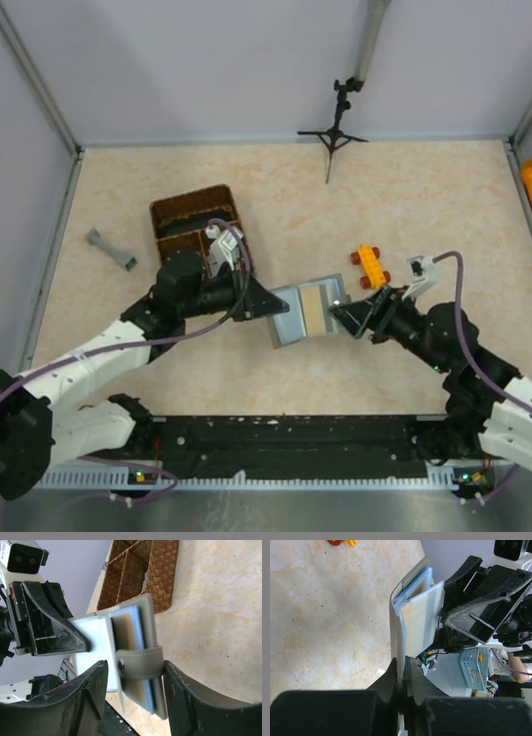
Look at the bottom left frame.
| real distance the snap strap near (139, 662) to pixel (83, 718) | 57 millimeters |
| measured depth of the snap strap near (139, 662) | 127 millimeters |
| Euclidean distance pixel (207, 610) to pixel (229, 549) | 113 millimeters |
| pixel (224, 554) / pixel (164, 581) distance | 116 millimeters |
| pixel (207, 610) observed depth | 300 millimeters |
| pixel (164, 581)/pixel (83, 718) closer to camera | Pixel (83, 718) |
